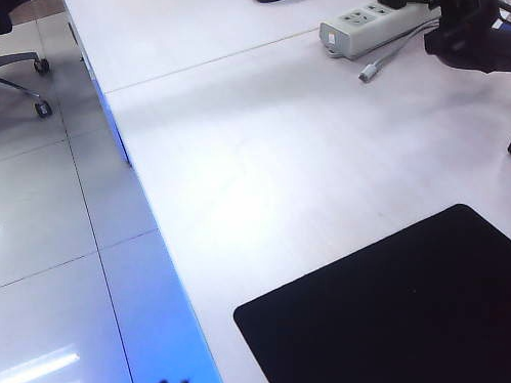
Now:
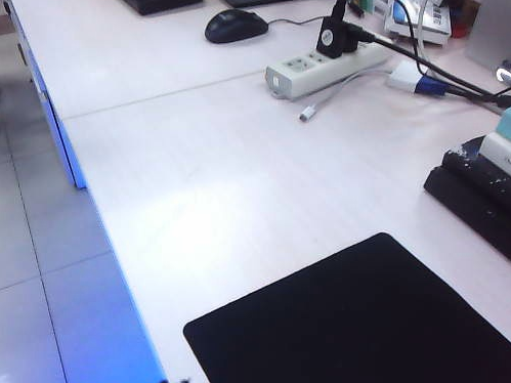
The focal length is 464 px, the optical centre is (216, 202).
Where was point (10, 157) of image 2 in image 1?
[66, 135]
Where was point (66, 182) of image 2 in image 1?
[119, 159]
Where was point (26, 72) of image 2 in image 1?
[77, 50]
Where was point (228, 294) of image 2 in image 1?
[282, 275]
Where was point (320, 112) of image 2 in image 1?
[382, 70]
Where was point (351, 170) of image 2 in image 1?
[421, 134]
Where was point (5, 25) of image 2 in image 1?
[55, 4]
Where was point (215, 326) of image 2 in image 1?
[268, 310]
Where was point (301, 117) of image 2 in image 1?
[361, 77]
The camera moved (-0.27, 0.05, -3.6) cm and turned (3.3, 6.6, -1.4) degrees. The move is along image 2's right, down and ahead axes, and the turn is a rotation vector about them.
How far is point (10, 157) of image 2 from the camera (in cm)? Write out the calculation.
Same point in image 1: (66, 135)
Lens distortion: small
Without the rotation = (66, 135) rotated by (-3.3, -6.6, 1.4) degrees = (7, 155)
Shift in x = 7 - 10 = -3 px, too small to triangulate
Estimated depth: about 183.0 cm
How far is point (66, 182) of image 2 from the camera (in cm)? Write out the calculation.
Same point in image 1: (119, 159)
Lens distortion: small
Without the rotation = (119, 159) rotated by (-3.3, -6.6, 1.4) degrees = (63, 182)
Shift in x = 63 - 66 = -3 px, too small to triangulate
Estimated depth: about 171.2 cm
